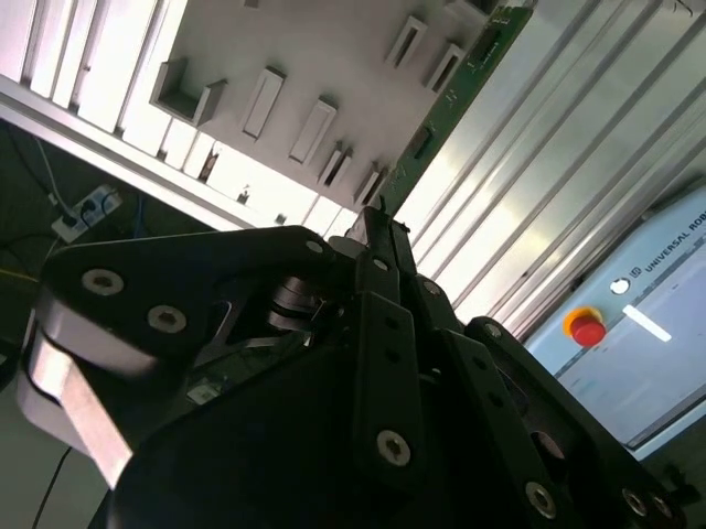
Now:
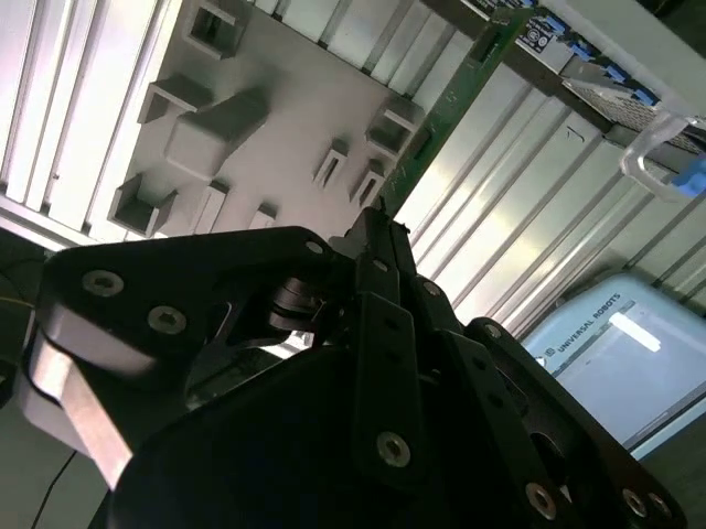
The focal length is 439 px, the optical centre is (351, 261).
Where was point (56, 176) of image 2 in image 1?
[87, 68]
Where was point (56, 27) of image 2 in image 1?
out of view
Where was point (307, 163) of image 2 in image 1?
[375, 44]
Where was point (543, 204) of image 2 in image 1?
[632, 97]
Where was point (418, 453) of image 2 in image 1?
on the gripper
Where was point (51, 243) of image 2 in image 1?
[79, 148]
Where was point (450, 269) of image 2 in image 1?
[524, 179]
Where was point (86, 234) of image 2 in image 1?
[119, 137]
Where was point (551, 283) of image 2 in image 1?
[633, 196]
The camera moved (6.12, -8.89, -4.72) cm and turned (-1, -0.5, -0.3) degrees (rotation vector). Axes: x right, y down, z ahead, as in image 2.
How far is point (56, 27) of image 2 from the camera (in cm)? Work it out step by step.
Match in image 1: out of view, so can't triangulate
Depth ~ 34.0 cm
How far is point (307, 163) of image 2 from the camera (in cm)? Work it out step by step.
Match in image 1: (375, 44)
Lens distortion: small
Without the rotation = (375, 44) rotated by (1, 0.5, 0.3) degrees = (380, 34)
Shift in y = 34 - 163 = -129 px
Pixels from centre = 34 - 261 = -227 px
Depth = (focal length * move down - pixels from centre * move ahead) / shift = (439 * (-8.89) - (-227) * (-4.72)) / (-129) = (-3902.71 - 1071.44) / (-129) = -4974.15 / (-129) = 38.6 cm
